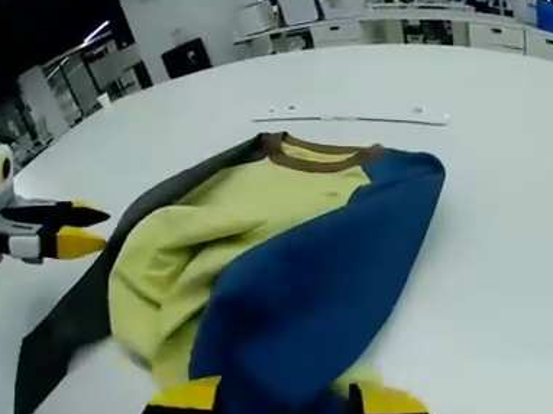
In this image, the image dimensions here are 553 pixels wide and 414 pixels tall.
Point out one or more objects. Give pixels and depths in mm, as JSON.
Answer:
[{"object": "strip", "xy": [355, 116], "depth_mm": 405}, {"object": "blue sleeve", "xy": [311, 288], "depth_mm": 164}, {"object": "grey sleeve", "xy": [73, 317], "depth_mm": 229}]

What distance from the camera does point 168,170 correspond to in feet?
1.430

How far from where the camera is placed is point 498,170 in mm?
246

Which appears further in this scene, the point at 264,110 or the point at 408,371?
the point at 264,110

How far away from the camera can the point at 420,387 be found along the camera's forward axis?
0.421 ft

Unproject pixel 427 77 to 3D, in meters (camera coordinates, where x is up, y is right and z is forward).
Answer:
(0.252, 0.281, 0.490)

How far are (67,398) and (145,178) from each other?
1.108 feet

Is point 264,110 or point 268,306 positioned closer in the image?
point 268,306

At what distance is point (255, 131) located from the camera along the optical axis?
1.486 feet

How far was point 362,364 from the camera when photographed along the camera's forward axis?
146mm

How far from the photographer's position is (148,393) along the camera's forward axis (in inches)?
6.42

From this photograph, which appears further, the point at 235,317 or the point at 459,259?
the point at 459,259

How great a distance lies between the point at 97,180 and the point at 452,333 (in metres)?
0.604

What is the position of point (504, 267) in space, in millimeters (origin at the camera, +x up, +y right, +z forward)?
(-37, 159, 167)

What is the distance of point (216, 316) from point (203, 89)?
830mm

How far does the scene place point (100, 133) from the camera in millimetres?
897

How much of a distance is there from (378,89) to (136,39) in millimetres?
3074

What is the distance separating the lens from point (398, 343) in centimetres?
15.3
